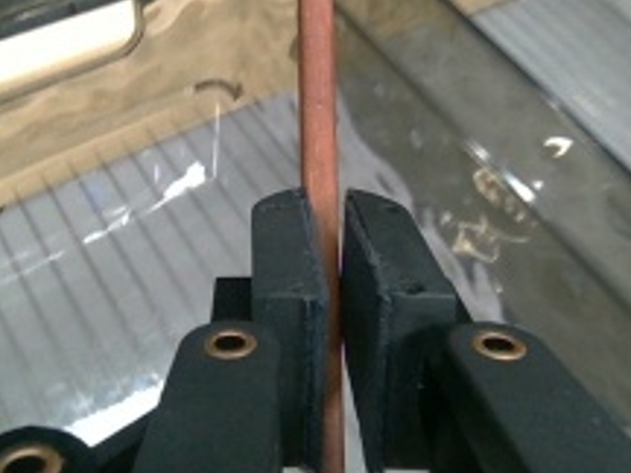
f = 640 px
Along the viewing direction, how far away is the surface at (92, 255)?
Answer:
Looks like 19.9 cm.
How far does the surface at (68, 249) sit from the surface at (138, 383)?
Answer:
Around 5.0 cm, point to point.
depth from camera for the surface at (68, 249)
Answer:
Maybe 19.8 cm.
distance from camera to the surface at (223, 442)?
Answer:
The surface at (223, 442) sits about 5.7 cm away.
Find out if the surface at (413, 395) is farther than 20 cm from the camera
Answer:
no
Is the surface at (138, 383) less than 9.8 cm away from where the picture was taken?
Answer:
no
